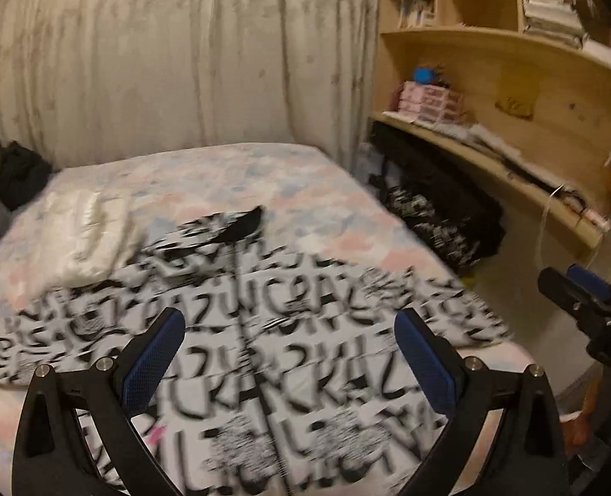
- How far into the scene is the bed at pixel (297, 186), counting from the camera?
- 93.6 cm
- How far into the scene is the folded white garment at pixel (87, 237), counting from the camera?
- 42.7 cm
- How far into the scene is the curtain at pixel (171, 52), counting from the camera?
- 98.0 cm
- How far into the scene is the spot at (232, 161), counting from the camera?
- 111.8 cm
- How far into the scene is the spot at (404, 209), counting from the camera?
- 129.3 cm
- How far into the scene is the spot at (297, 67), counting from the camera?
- 123.5 cm
